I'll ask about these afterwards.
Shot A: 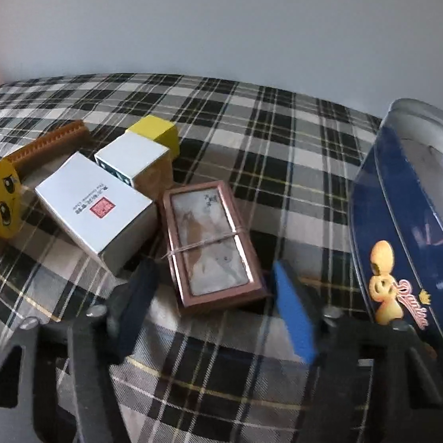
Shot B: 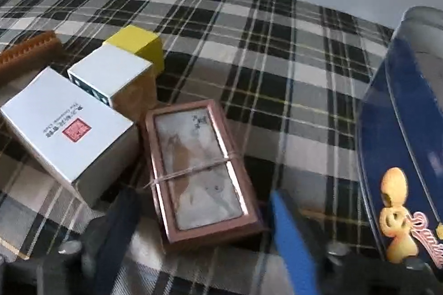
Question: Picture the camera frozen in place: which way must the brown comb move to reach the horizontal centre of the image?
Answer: Right

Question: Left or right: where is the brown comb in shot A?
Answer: Left

